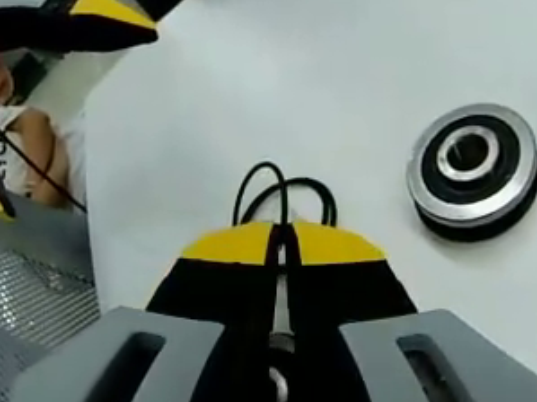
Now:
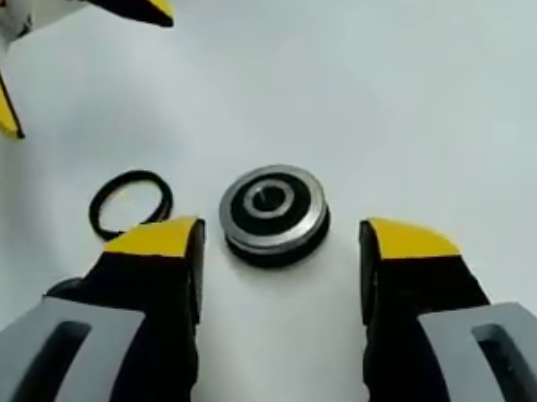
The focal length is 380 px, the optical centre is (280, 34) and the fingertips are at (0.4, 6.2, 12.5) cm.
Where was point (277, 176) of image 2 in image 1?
[469, 121]
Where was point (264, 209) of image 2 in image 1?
[465, 167]
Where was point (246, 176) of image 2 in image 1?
[429, 132]
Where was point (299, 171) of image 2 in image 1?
[489, 109]
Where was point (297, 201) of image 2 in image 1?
[504, 149]
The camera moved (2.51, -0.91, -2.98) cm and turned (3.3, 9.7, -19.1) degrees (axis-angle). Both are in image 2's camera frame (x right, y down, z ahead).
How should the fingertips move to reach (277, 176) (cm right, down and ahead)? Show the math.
In image 1: (469, 121)
Lens distortion: too large to triangulate
Depth by eye ≈ 14.5 cm
Right of the camera ≈ -0.1 cm
Down from the camera ≈ 5.7 cm
From the fingertips = (right, down, depth) − fingertips = (-0.1, 5.7, 14.5) − (0.4, 6.2, 12.5) = (-0.5, -0.5, 2.0) cm
Between the fingers? no
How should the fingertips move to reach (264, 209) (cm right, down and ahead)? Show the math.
In image 1: (465, 167)
Lens distortion: too large to triangulate
Depth by eye ≈ 13.1 cm
Right of the camera ≈ -0.6 cm
Down from the camera ≈ 6.5 cm
From the fingertips = (right, down, depth) − fingertips = (-0.6, 6.5, 13.1) − (0.4, 6.2, 12.5) = (-1.0, 0.3, 0.6) cm
Between the fingers? maybe
